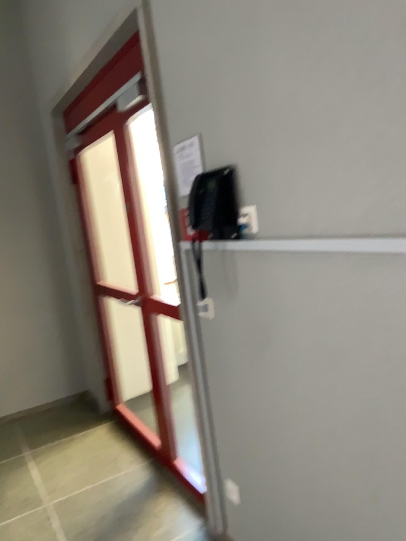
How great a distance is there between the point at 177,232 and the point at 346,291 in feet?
2.92

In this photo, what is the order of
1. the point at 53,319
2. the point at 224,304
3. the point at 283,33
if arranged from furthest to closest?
the point at 53,319, the point at 224,304, the point at 283,33

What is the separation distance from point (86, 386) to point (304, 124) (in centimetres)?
345

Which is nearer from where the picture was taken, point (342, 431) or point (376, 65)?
point (376, 65)

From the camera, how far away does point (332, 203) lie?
3.80 feet

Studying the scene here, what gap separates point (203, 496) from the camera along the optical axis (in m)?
2.34

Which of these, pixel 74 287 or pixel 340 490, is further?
pixel 74 287

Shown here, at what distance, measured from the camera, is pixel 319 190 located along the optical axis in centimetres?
119

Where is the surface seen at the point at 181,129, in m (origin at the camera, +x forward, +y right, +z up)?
(1.76, -0.09, 0.55)

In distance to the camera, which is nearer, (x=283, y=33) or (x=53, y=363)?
(x=283, y=33)

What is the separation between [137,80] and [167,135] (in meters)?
0.42

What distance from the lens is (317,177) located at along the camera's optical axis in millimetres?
1187

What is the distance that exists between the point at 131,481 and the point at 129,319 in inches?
55.4

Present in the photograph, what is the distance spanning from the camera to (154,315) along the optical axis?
8.43 ft

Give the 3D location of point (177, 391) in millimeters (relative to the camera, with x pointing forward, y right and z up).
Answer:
(3967, -232, -1082)

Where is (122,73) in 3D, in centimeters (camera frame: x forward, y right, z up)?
(225, -41, 98)

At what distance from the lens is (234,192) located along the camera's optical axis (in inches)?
60.4

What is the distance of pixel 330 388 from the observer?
4.23 ft

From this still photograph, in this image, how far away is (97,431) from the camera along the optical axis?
337 centimetres

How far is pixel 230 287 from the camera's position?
1664 millimetres

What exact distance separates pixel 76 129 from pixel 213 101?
1.87 metres

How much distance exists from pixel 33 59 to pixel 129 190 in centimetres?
186

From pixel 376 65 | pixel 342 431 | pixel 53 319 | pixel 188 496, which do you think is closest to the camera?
pixel 376 65
